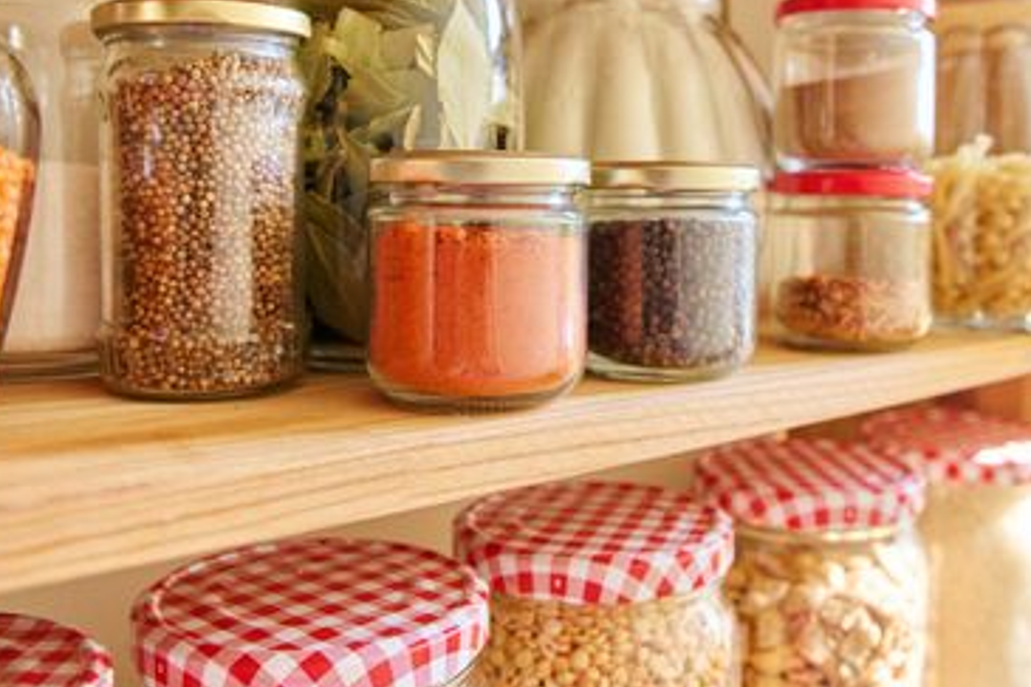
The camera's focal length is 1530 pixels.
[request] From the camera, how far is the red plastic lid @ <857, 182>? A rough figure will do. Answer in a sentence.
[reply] It's 23 in away.
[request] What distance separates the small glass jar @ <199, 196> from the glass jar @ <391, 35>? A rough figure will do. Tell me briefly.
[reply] approx 4 in
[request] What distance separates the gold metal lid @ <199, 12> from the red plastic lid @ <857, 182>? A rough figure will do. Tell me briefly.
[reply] 11 in
